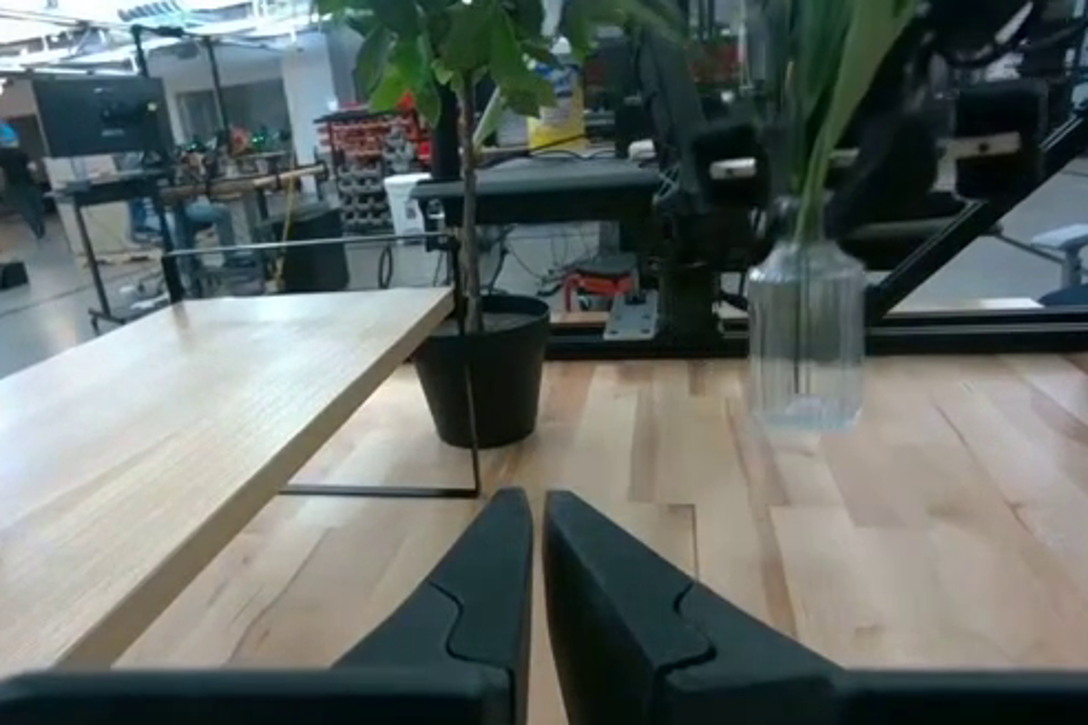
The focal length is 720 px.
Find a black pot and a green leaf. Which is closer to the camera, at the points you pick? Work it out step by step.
Black pot: at (500, 352), depth ≈ 54.6 cm
Green leaf: at (379, 43), depth ≈ 43.1 cm
Depths: 43.1 < 54.6
Answer: green leaf
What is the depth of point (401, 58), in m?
0.430
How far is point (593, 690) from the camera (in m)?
0.076
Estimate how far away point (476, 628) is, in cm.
6.4
